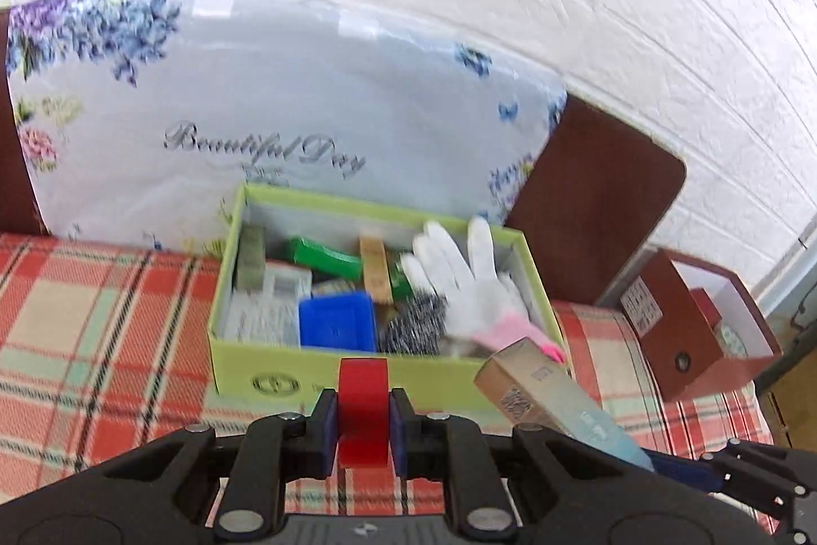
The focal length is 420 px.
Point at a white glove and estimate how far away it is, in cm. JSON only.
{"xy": [461, 275], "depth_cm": 36.9}
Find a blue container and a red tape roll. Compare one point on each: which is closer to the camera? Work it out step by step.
Blue container: at (336, 321), depth ~ 29.7 cm
Red tape roll: at (363, 400), depth ~ 13.0 cm
Depths: 13.0 < 29.7
Closer to the camera: red tape roll
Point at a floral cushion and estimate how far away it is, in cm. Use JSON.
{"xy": [280, 100], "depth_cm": 29.3}
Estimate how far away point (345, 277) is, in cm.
36.6
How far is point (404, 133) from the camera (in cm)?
32.4
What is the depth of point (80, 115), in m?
0.269
